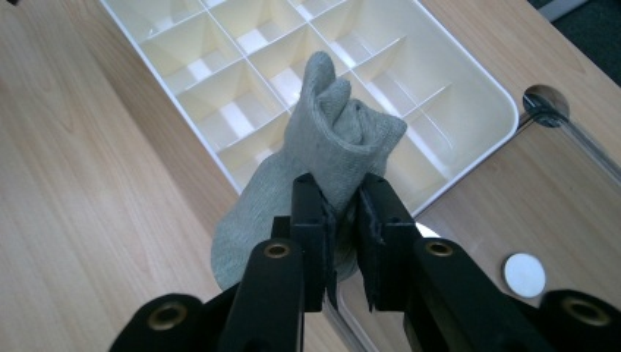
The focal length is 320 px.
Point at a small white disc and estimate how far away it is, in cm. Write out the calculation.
Pixel: (525, 276)
Opposite edges: (504, 275), (545, 275)
Apparent size = 545 - 504 = 41 px
Actual size ≈ 3.6 cm
Depth = focal length × actual size / apparent size = 320 × 3.6 / 41 = 28.1 cm
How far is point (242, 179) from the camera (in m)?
0.271
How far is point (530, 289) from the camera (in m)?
0.259
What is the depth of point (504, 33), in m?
0.337
